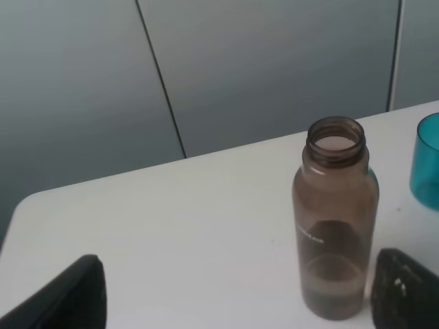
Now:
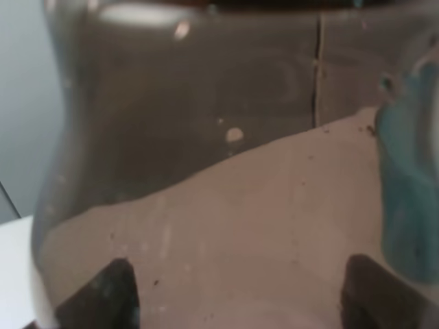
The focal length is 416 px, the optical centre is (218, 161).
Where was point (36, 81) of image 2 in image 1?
[208, 64]
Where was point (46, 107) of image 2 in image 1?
[211, 80]
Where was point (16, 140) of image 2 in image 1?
[190, 99]
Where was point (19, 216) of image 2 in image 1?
[182, 145]
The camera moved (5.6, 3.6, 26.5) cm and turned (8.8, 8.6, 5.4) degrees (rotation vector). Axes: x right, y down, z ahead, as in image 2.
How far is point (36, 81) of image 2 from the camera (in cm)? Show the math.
Match in image 1: (208, 64)
Lens distortion: small
With the camera's turn undone = (208, 64) rotated by (-8.8, -8.6, -5.4) degrees = (140, 133)
Disparity in x = 140 - 36 = 104 px
Pixels from centre = 140 - 218 = -78 px
Depth = (focal length * move right - pixels from centre * move ahead) / disparity = (416 * 5.6 - (-78) * 26.5) / 104 = (2329.6 - (-2067)) / 104 = 4396.6 / 104 = 42.3 cm
